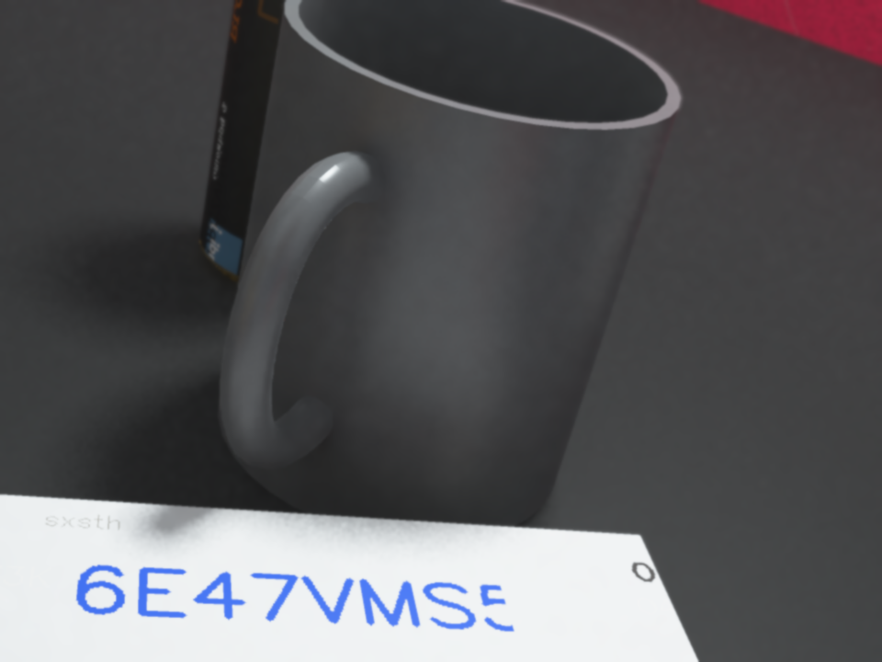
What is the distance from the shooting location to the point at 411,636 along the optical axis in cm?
23.3

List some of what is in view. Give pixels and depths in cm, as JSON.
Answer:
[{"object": "mug", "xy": [434, 253], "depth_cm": 26.0}]

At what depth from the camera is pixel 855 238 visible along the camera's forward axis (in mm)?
529

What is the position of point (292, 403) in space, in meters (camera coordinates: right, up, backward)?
(-0.033, -0.016, -0.288)

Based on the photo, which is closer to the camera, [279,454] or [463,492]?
[279,454]

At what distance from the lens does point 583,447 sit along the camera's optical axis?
34.8 cm

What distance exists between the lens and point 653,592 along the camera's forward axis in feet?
0.853

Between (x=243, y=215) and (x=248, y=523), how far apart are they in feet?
0.454

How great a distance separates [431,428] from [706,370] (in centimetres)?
14.7

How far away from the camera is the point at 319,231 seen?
23.9 cm

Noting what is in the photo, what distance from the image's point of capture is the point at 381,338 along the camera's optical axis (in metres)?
0.271

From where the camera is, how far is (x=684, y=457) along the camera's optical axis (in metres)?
0.355

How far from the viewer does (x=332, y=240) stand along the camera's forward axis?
0.876ft

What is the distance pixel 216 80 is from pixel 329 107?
0.280m

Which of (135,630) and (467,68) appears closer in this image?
(135,630)

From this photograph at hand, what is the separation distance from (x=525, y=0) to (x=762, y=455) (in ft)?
1.451

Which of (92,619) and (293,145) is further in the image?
(293,145)

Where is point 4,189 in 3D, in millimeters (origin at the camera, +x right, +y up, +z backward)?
(-136, 44, -401)
